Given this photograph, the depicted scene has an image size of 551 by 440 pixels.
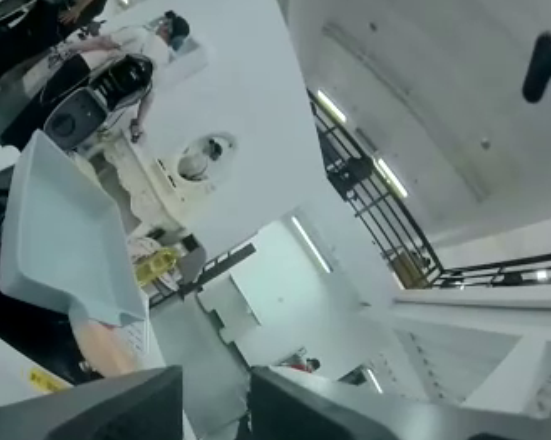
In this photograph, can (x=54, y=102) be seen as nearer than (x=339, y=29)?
Yes

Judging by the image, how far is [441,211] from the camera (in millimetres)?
6414

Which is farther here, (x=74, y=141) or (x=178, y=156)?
(x=178, y=156)

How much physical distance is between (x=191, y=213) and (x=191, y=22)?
8.514 ft

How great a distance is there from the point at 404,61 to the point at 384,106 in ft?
4.301

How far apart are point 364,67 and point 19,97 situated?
7050mm

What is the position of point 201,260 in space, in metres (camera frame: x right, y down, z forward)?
(-0.594, 0.327, 1.982)

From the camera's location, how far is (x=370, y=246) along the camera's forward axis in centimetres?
385.9

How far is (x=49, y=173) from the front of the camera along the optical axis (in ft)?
0.703

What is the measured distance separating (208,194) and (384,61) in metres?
5.843

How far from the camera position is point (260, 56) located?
2686mm

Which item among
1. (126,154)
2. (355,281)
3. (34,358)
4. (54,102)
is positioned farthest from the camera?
(355,281)

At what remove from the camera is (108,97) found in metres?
1.397

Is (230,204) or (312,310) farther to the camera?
(312,310)

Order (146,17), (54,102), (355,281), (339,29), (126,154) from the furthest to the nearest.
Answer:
(339,29) → (355,281) → (146,17) → (126,154) → (54,102)

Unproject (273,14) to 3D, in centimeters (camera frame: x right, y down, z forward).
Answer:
(10.2, -271.0, 293.4)

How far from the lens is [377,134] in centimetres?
701.0

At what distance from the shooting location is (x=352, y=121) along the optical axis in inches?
292.55

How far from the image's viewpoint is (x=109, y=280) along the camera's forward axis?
249 mm

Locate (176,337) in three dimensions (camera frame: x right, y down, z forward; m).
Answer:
(-1.431, 1.766, 3.330)

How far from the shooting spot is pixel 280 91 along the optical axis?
258.6 centimetres

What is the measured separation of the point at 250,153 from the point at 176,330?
281.7 centimetres

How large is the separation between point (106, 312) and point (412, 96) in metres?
6.968
